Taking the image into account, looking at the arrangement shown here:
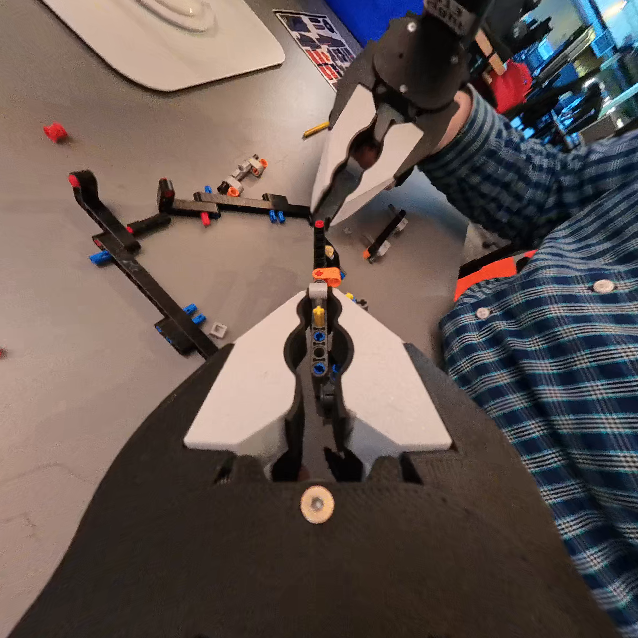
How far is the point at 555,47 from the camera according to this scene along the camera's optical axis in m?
3.713

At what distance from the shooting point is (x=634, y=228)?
0.229 m

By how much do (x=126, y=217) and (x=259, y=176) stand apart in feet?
0.379

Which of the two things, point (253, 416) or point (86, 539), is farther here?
point (253, 416)

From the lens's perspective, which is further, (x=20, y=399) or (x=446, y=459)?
(x=20, y=399)

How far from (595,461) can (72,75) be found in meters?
0.409

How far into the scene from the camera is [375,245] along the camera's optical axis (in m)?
0.272

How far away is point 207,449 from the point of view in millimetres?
63

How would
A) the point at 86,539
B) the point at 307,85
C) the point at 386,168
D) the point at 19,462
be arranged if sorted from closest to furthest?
the point at 86,539
the point at 19,462
the point at 386,168
the point at 307,85

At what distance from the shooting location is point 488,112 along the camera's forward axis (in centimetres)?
29.1

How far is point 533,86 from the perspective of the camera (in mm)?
2059

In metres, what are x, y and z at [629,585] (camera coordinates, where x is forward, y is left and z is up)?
(0.161, -0.186, -0.160)

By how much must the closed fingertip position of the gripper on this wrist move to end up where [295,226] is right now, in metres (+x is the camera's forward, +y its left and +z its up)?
(0.088, 0.021, 0.068)

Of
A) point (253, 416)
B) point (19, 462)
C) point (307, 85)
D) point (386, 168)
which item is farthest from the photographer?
point (307, 85)

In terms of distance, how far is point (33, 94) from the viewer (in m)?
0.155

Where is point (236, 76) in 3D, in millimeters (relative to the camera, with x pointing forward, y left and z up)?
(261, 80, 236)

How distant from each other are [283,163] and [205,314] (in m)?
0.176

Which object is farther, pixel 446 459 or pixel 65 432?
pixel 65 432

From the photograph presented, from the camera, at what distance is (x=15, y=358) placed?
0.116 m

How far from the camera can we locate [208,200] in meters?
0.189

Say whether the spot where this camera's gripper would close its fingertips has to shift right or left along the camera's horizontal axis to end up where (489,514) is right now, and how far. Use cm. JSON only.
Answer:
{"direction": "right", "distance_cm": 3.3}

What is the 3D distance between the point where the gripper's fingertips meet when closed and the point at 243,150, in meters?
0.169

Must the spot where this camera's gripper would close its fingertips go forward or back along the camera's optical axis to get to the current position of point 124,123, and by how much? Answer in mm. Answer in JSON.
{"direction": "forward", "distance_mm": 28}

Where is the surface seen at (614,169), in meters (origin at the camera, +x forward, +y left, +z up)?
(0.296, -0.328, 0.165)

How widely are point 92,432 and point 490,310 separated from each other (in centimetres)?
30.0

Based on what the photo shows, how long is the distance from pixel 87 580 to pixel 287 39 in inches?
19.60

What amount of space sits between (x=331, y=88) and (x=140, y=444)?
18.17 inches
